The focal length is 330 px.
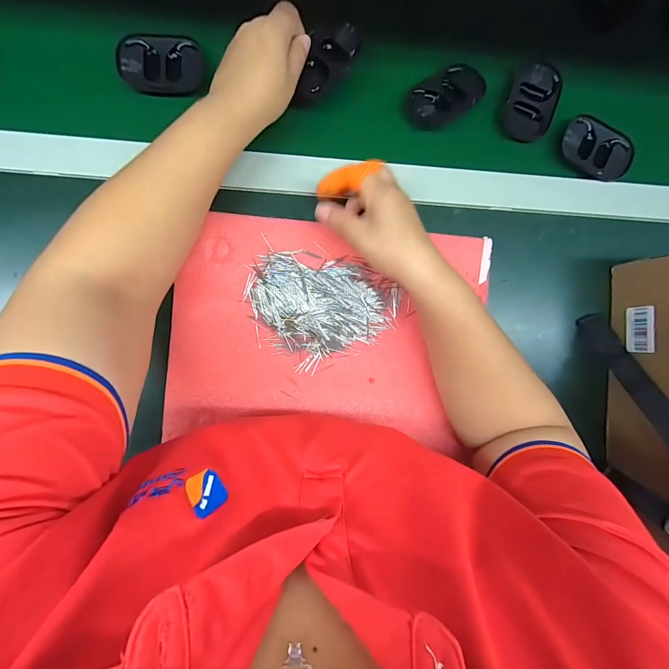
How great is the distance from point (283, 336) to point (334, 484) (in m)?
0.169

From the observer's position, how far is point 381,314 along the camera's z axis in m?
0.370

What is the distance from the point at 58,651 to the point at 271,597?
8.6 centimetres

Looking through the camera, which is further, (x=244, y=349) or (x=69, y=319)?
(x=244, y=349)

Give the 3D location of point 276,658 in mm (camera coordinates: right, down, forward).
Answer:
(-27, 149, 152)

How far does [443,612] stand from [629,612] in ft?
0.283

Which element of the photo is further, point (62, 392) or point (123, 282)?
point (123, 282)

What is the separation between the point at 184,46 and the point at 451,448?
526 millimetres

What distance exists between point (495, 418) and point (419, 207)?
249mm

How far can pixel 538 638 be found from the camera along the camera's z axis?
158mm

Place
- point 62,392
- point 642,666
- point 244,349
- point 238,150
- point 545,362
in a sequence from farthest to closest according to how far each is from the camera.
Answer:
point 545,362 > point 244,349 > point 238,150 > point 62,392 > point 642,666

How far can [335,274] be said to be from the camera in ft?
1.194

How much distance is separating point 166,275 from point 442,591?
0.296m

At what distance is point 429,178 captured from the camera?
396 millimetres

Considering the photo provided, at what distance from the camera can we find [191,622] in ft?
0.449

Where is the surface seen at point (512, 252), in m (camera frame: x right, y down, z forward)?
(0.210, -0.097, 0.392)

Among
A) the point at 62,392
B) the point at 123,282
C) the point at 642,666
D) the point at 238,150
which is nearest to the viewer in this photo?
the point at 642,666

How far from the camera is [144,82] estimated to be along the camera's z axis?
0.349 metres

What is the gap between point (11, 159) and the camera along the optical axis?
42.8 cm

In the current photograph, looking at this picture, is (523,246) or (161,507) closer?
(161,507)

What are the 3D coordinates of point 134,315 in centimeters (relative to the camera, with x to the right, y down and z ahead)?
(-15.8, -1.5, 26.3)

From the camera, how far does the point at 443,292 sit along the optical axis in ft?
0.960

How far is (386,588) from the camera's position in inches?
7.10
